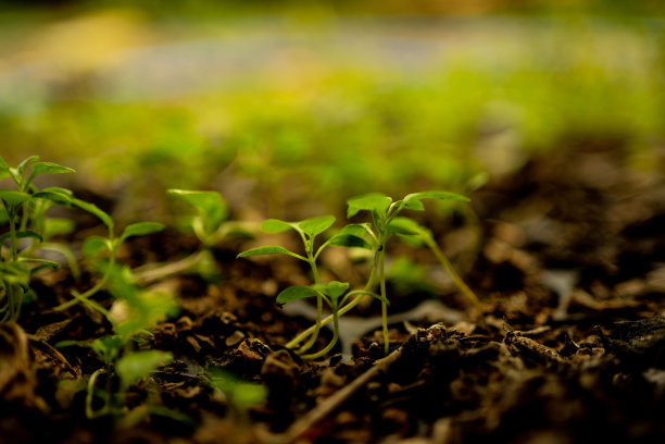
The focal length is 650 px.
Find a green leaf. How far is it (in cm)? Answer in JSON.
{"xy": [435, 196], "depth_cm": 16.3}
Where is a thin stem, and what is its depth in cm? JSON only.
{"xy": [384, 296], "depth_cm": 16.5}
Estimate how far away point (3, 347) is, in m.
0.15
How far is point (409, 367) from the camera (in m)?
0.16
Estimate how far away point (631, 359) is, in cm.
15.8
